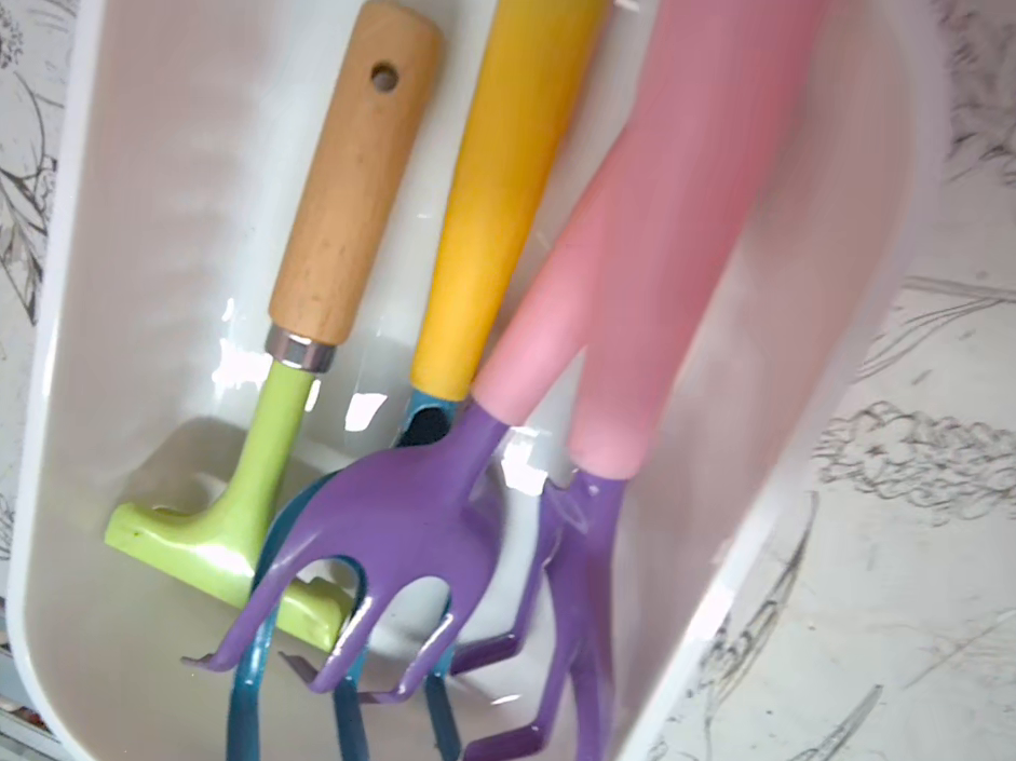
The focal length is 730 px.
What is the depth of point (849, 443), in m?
0.203
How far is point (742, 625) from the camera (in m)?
0.225
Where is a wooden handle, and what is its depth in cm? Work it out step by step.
Pixel: (397, 45)
Edge pixels: (313, 158), (398, 185)
Apparent span = √((398 − 313)² + (185 − 158)²) = 89 px
True span ≈ 2.2 cm
Depth = focal length × true span ÷ apparent span = 730 × 2.2 ÷ 89 = 18.0 cm
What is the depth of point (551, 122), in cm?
17.3
